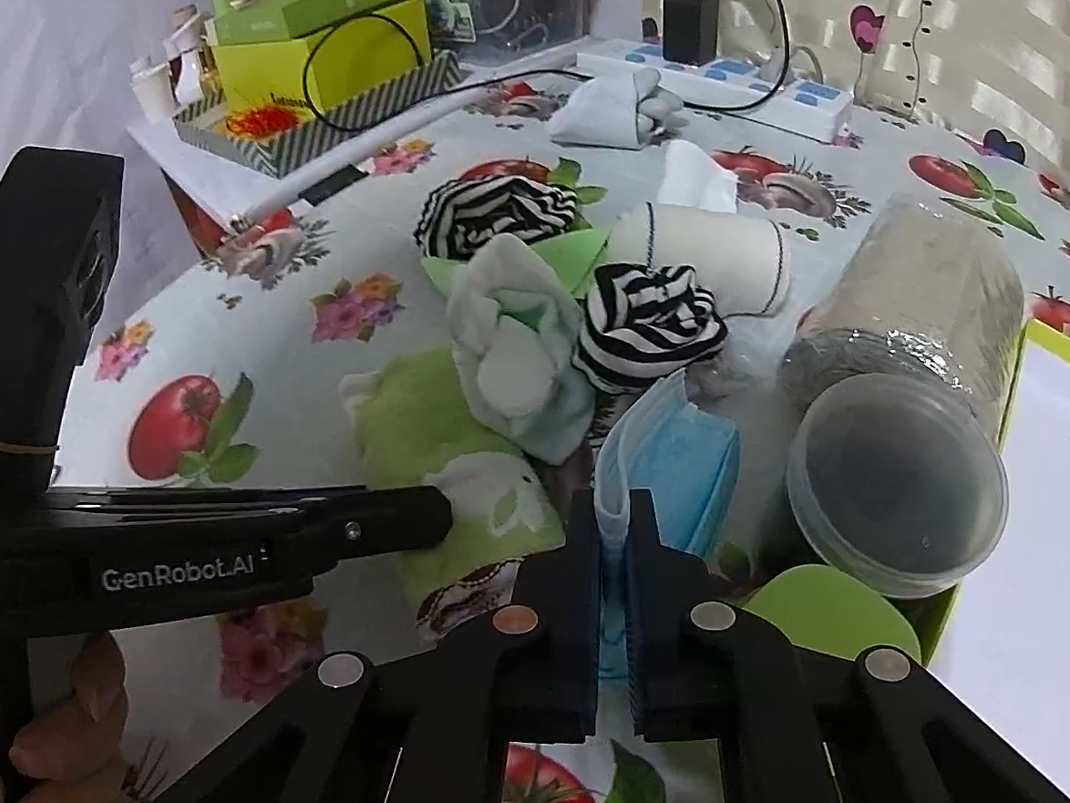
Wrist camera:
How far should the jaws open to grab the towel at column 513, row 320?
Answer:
41 millimeters
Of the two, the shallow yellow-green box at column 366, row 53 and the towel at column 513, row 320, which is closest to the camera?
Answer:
The towel
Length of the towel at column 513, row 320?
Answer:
78 millimeters
